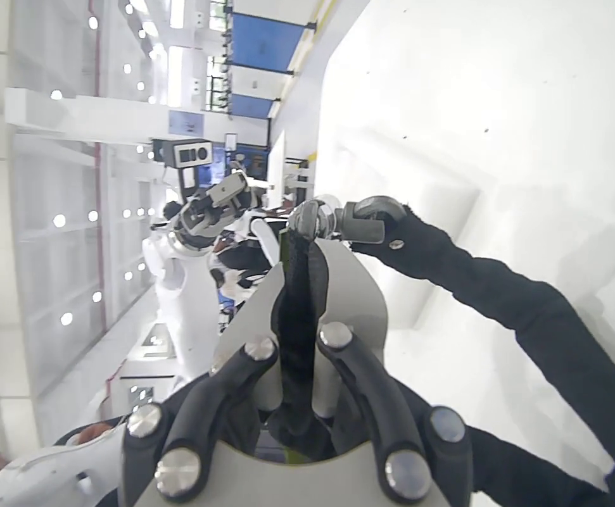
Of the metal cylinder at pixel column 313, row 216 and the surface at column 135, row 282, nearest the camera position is the metal cylinder at pixel column 313, row 216.
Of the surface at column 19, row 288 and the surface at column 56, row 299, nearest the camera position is the surface at column 19, row 288.
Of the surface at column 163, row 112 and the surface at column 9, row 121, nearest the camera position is the surface at column 9, row 121.
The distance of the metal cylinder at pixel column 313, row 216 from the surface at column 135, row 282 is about 20 feet.
